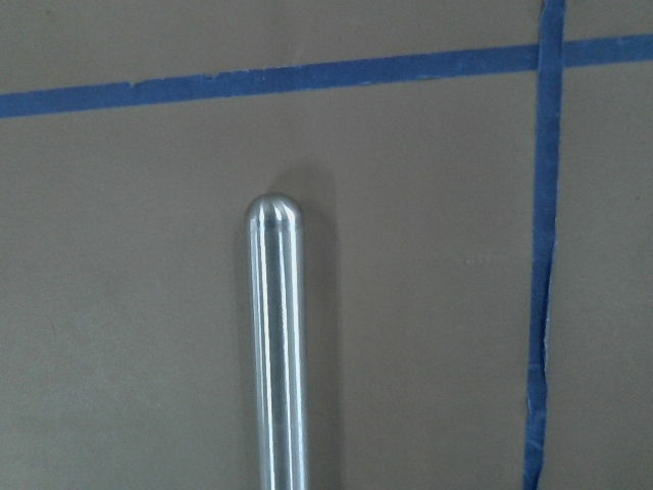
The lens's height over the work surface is 20.1 cm.
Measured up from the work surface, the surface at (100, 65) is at 0.0 cm.
